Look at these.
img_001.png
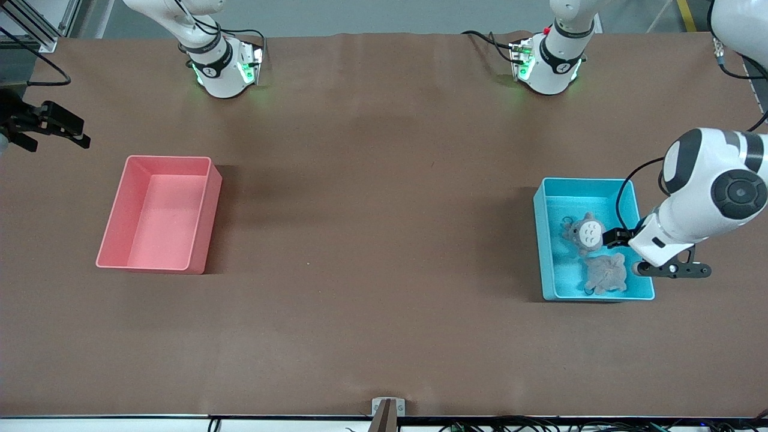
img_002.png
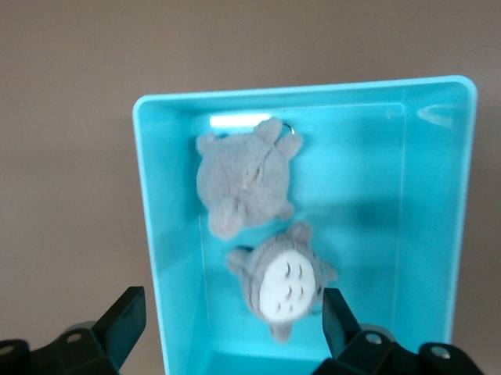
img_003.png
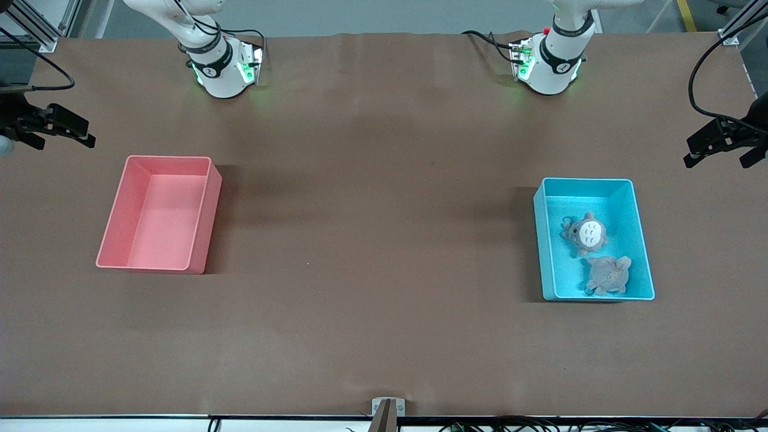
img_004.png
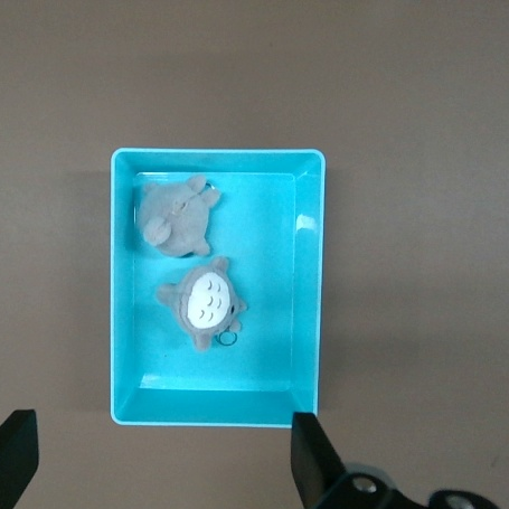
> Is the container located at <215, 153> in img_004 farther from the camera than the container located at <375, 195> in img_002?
Yes
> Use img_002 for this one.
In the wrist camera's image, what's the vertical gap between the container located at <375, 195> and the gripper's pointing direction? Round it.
Up by 4 centimeters
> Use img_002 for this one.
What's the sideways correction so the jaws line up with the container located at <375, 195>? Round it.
Right by 14 centimeters
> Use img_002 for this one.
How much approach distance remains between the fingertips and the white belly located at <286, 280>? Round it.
11 centimeters
